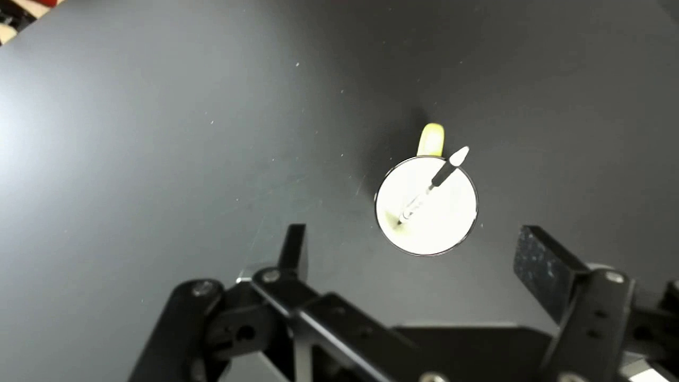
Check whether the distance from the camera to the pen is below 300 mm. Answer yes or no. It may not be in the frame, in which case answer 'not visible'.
no

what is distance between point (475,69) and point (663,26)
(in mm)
194 mm

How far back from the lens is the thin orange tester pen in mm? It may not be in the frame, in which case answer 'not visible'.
not visible

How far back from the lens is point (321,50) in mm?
441 mm

